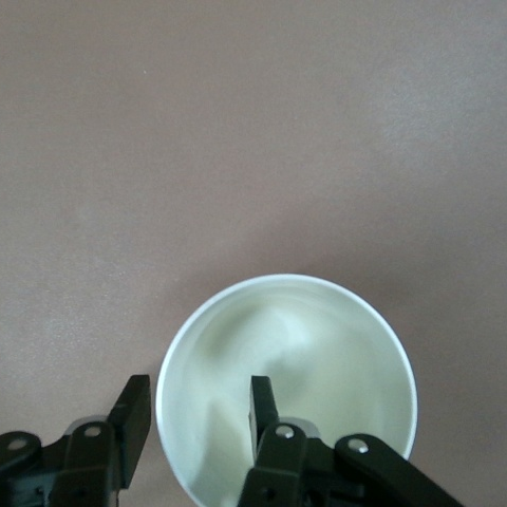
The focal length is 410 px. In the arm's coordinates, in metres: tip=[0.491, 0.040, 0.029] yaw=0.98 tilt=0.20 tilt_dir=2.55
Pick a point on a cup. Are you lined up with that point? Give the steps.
Cup: pixel (316, 360)
Spot straight below the gripper: (198, 412)
Error right in the picture ≈ 0.053 m
Error up in the picture ≈ 0.016 m
Picture right, in the arm's axes = (cos(yaw), sin(yaw)) = (cos(0.98), sin(0.98)) = (0.557, 0.830)
Picture up, in the arm's axes = (-sin(yaw), cos(yaw)) = (-0.830, 0.557)
Move = error right × picture right + error up × picture up = 0.053 × (0.557, 0.830) + 0.016 × (-0.830, 0.557) = (0.016, 0.053) m
Goal = tip + move = (0.491, 0.040) + (0.016, 0.053) = (0.507, 0.093) m
Distance to move = √(0.016² + 0.053²) = 0.055 m
Lined up (within 0.02 m)? 0.055 ≥ 0.02, so no
